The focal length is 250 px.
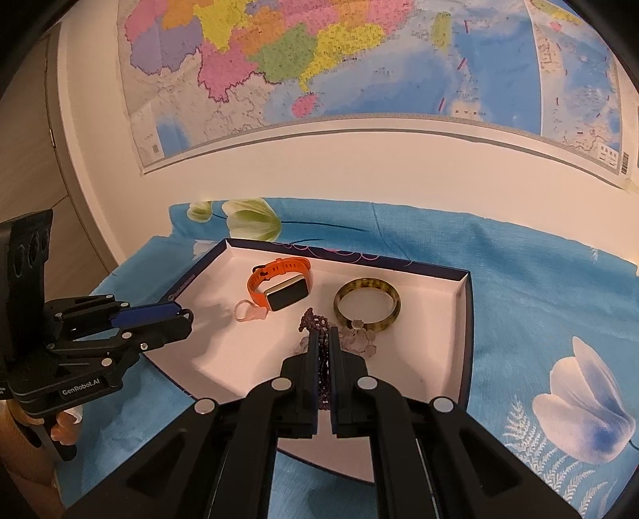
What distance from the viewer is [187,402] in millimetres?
170

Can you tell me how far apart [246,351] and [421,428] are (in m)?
0.174

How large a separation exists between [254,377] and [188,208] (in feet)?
1.328

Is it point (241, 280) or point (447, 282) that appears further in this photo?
point (241, 280)

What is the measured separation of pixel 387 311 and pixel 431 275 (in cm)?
5.5

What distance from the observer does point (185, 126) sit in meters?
0.333

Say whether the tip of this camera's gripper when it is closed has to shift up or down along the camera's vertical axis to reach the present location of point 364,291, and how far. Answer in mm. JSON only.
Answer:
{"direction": "up", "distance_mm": 21}

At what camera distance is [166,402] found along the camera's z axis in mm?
169

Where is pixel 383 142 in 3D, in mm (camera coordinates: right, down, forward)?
(71, -151, 242)

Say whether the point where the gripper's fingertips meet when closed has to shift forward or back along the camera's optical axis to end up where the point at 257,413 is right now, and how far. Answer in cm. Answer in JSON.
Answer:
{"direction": "back", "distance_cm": 6.7}

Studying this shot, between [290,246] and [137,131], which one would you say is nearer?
[290,246]

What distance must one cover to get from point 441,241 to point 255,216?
273 mm

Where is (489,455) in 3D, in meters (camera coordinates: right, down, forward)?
(0.046, 0.049, 0.041)

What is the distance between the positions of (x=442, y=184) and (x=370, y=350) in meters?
0.200

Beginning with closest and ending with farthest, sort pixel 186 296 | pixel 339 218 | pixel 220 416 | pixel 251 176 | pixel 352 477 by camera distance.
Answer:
pixel 220 416 < pixel 352 477 < pixel 186 296 < pixel 339 218 < pixel 251 176

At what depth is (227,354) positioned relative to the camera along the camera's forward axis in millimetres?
204

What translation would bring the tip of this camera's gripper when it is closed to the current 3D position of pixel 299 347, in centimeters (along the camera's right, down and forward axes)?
(-1.9, 2.3, 6.9)

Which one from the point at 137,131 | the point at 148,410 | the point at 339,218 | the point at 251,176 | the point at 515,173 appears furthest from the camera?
the point at 137,131

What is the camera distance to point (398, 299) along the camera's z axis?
0.213 metres

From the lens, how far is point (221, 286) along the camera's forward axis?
0.918 feet

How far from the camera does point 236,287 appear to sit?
274mm

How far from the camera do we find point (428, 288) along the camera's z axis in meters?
0.223

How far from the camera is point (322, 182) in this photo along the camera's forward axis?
1.018 feet

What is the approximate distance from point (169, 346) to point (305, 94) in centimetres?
32.7

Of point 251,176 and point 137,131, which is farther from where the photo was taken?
point 137,131

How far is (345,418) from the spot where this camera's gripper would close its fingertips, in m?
0.064

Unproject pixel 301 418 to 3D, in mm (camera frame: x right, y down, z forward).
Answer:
(-6, 44, 66)
